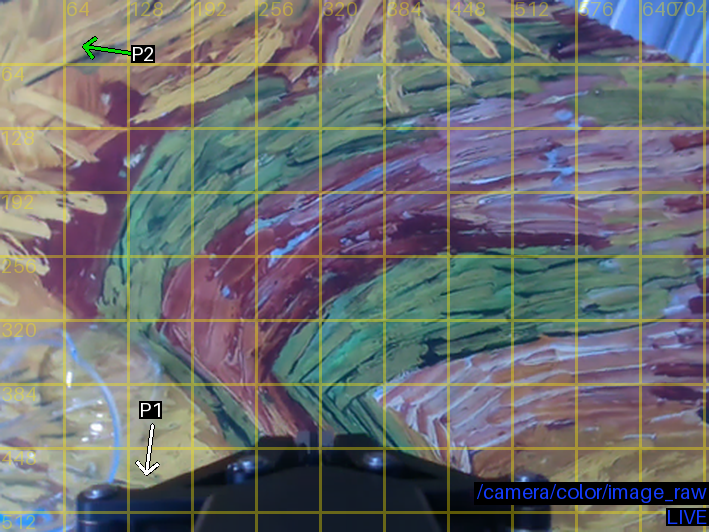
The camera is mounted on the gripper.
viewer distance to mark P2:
0.403 meters.
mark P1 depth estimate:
0.419 meters.
